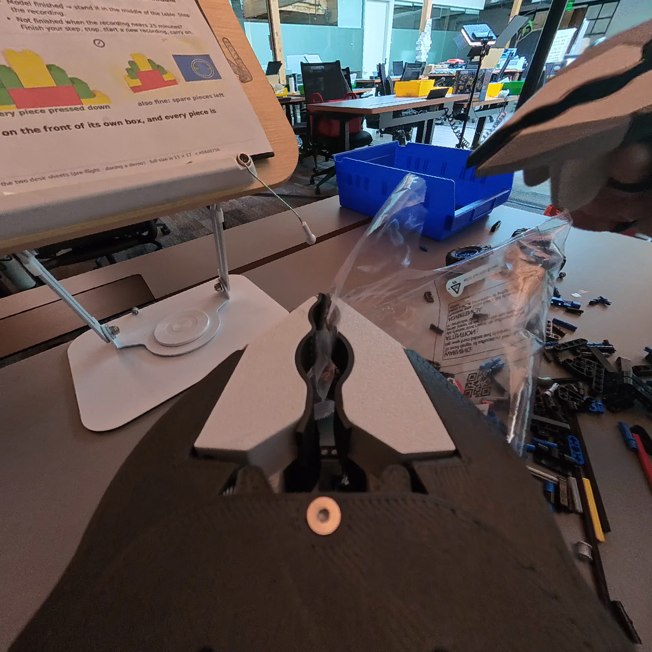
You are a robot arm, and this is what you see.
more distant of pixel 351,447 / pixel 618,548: pixel 618,548
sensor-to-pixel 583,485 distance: 19.6 cm
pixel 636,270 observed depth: 40.0 cm
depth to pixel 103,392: 26.9 cm
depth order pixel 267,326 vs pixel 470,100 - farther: pixel 470,100
